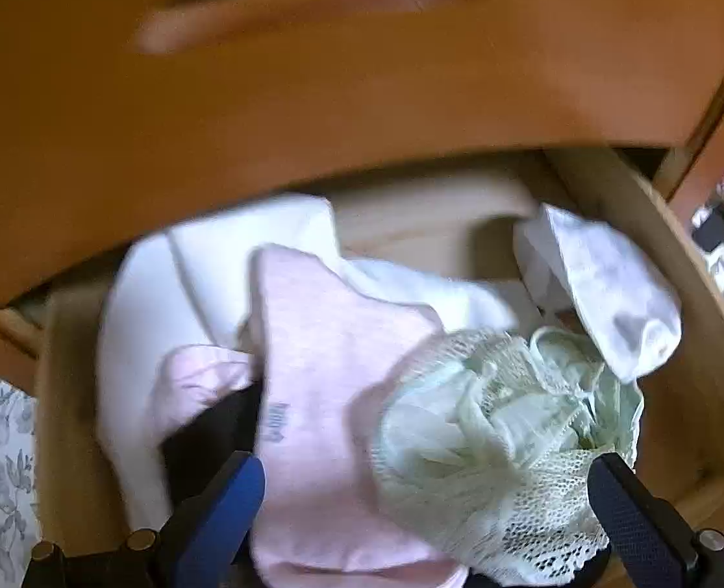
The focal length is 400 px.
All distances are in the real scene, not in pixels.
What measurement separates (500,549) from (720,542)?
2.69 inches

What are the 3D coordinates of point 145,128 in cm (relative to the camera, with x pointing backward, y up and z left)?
(-10.6, 5.4, 7.0)

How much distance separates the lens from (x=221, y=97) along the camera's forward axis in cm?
10.7

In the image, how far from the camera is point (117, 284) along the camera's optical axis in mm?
160

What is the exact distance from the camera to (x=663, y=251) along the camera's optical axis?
0.18 m

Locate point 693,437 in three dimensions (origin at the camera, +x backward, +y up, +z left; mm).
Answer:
(-165, -81, -196)

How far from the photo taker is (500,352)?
0.15 m

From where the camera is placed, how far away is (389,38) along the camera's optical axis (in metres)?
0.10

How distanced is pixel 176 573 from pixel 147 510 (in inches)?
4.66

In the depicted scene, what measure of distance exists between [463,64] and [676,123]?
125mm

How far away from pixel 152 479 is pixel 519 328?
0.20 metres

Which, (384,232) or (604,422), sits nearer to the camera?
(604,422)

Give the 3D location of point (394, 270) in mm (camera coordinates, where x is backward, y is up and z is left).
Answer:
(-220, 13, -18)

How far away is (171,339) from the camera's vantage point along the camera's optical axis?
0.17 m

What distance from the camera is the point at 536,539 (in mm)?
97

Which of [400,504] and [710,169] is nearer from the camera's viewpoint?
[400,504]

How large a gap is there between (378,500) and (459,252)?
0.17 m

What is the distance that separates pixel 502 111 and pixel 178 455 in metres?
0.19

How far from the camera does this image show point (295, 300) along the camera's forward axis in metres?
0.16

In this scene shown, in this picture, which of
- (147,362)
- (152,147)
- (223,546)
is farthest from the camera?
(147,362)

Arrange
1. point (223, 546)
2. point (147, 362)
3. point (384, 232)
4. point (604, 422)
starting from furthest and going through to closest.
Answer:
point (384, 232) > point (147, 362) > point (604, 422) > point (223, 546)

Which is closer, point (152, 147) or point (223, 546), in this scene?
point (223, 546)

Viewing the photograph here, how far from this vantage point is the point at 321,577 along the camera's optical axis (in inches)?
4.22
